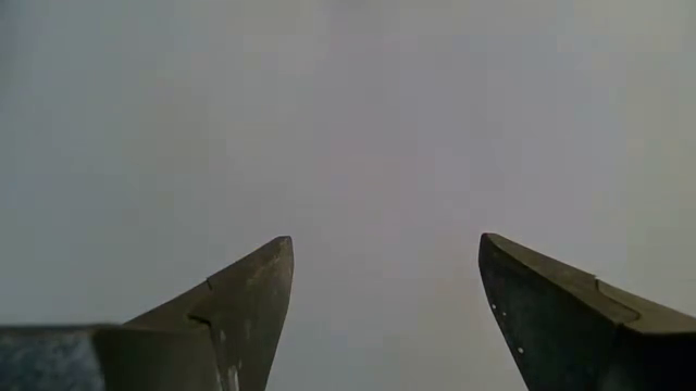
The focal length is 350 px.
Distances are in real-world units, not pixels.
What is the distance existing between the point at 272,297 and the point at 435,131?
21.9 cm

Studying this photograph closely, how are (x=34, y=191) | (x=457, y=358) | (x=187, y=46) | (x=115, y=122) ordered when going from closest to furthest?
1. (x=457, y=358)
2. (x=34, y=191)
3. (x=115, y=122)
4. (x=187, y=46)

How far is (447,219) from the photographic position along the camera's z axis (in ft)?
0.810

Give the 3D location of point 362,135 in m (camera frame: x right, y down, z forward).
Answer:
(0.011, -0.046, 0.270)

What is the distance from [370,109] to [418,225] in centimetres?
10.1

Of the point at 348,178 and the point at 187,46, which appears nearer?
the point at 348,178

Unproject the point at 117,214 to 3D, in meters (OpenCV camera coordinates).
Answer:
(-0.154, 0.012, 0.236)

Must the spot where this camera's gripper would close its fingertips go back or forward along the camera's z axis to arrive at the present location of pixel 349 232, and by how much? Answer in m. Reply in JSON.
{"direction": "forward", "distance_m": 0.130}

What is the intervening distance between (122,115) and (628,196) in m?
0.385

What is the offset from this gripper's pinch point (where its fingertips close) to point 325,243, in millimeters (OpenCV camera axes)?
(-25, 13, 127)

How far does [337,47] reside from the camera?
30.3 cm

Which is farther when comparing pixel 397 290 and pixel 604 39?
pixel 604 39

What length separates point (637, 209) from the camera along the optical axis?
0.258 metres

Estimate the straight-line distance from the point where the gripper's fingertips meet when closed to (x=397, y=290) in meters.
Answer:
0.126

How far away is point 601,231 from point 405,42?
215mm

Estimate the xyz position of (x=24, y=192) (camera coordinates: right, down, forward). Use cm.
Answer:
(-22.0, -0.2, 23.9)

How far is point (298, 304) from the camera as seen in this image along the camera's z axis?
8.65 inches

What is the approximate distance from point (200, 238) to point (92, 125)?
0.126 meters

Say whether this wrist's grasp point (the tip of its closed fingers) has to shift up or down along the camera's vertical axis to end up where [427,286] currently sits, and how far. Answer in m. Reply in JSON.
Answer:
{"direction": "down", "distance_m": 0.040}

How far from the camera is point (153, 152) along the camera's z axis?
25.5cm

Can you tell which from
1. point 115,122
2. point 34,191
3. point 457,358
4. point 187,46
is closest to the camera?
point 457,358

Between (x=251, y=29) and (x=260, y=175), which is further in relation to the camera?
(x=251, y=29)

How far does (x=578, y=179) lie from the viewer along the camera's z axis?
0.870 feet

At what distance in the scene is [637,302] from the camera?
6.6 centimetres

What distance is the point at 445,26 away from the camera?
320 millimetres

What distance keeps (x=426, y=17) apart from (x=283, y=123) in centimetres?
17.1

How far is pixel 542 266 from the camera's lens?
0.269 ft
